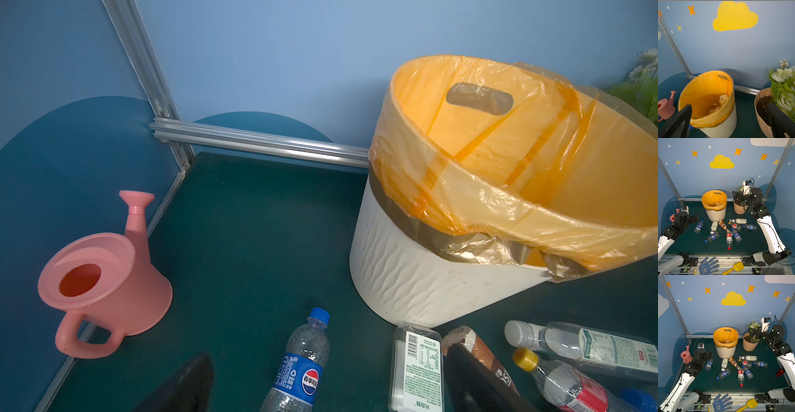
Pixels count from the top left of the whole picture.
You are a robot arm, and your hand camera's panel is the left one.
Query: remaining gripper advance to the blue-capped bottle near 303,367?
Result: 5.1 in
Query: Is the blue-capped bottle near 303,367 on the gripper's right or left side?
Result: left
